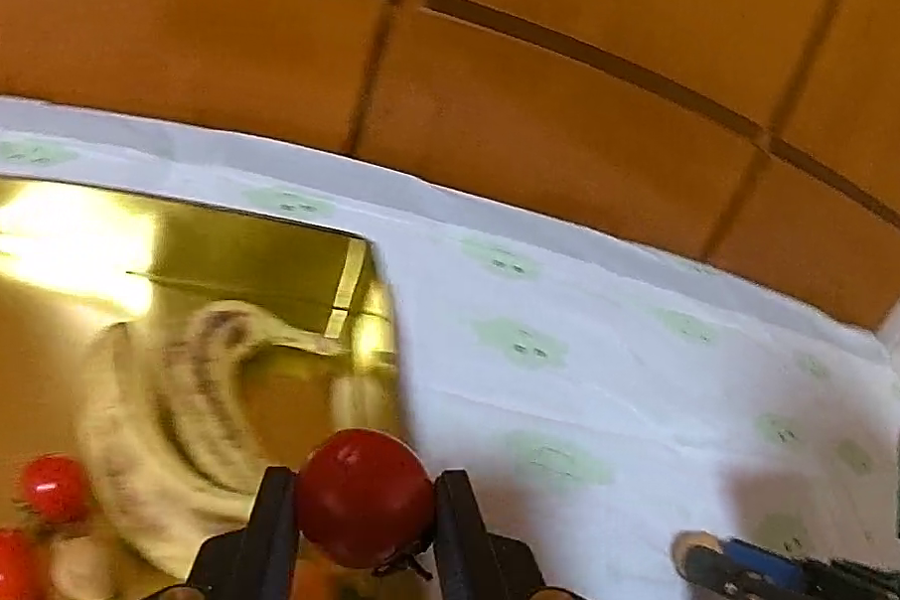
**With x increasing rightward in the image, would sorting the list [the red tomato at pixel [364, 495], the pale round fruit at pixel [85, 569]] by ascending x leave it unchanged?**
No.

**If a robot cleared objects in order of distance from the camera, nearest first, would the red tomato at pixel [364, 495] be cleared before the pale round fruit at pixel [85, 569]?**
Yes.

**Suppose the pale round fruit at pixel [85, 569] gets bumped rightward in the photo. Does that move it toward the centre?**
Yes.

